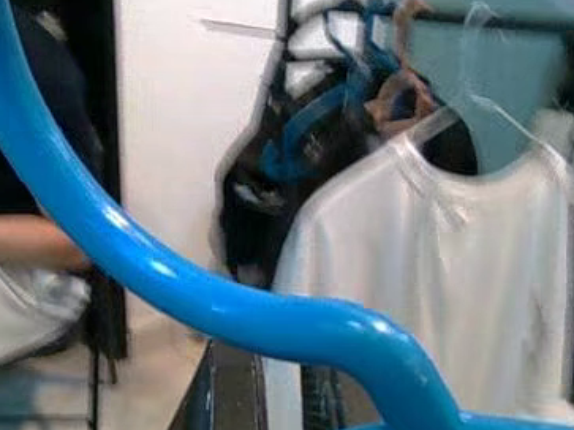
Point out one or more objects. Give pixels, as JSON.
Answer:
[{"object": "garment rail", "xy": [560, 26]}]

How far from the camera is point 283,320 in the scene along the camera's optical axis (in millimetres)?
60

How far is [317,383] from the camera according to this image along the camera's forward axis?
74mm

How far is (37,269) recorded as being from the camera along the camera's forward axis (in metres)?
0.923

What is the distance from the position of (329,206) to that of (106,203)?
1.769 ft

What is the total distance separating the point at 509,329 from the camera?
0.737 metres

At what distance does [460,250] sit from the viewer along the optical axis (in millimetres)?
685

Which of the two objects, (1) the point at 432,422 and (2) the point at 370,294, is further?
(2) the point at 370,294

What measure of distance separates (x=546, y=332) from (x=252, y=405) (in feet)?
2.553

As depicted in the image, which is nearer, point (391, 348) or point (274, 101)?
point (391, 348)

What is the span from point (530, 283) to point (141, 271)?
73.9 centimetres

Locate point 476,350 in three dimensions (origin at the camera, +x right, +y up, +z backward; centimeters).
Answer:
(20.7, -15.0, -72.7)

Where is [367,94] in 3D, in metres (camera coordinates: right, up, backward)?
(0.092, 0.140, -0.770)

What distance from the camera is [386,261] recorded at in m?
0.643

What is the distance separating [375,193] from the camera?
2.032 feet

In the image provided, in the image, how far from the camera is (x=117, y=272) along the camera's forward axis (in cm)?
6.1

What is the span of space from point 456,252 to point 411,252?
0.057 m
